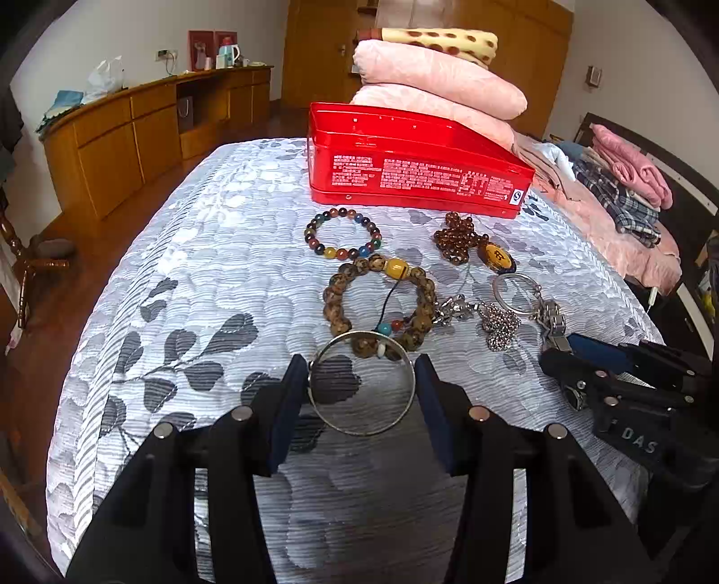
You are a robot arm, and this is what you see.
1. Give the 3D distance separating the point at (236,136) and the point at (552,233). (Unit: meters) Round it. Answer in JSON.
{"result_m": 2.39}
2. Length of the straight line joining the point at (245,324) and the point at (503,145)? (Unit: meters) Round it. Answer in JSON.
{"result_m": 1.11}
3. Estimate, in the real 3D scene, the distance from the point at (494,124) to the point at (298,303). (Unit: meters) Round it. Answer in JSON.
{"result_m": 1.07}
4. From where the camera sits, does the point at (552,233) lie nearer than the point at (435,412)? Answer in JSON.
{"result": false}
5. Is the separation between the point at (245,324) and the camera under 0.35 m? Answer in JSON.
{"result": true}
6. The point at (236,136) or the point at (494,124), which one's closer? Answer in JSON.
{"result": "point at (494,124)"}
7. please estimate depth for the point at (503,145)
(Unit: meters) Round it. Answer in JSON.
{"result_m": 0.86}
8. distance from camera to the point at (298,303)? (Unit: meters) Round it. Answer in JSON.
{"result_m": 0.16}
